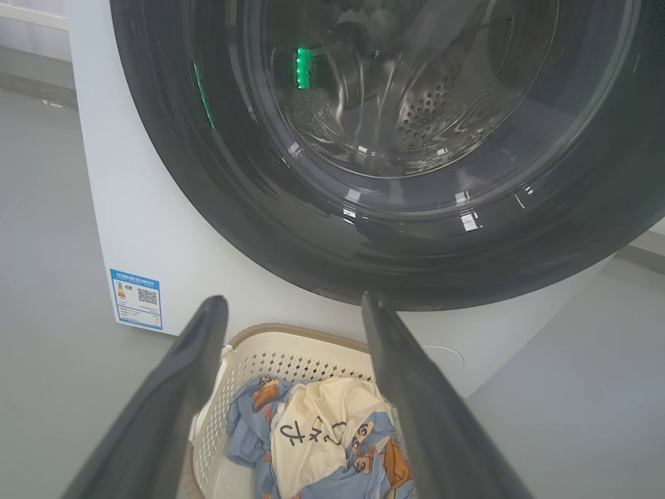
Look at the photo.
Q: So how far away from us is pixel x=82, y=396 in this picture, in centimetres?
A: 42.3 cm
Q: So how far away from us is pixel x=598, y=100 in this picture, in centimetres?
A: 29.8 cm
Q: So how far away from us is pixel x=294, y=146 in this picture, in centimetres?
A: 35.6 cm
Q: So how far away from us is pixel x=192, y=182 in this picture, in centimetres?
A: 32.6 cm
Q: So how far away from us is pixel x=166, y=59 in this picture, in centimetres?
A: 26.8 cm
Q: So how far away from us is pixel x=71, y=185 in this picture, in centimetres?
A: 78.1 cm
